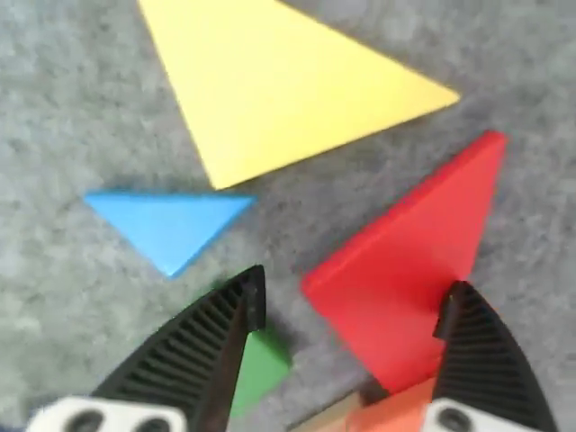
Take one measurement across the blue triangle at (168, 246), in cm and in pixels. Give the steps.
True size ≈ 2.3 cm
Edge pixels: (168, 275), (170, 193)
Size in the image = √((170 - 168)² + (275 - 193)²) = 82 px
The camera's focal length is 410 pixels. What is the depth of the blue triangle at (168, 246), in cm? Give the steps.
Depth = focal length · true size / size in the image = 410 · 2.3 / 82 = 11.5 cm
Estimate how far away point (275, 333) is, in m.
0.13
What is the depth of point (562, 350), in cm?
13.1
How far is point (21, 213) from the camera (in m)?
0.12
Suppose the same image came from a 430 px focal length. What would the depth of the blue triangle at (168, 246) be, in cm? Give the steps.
Depth = focal length · true size / size in the image = 430 · 2.3 / 82 = 12.1 cm
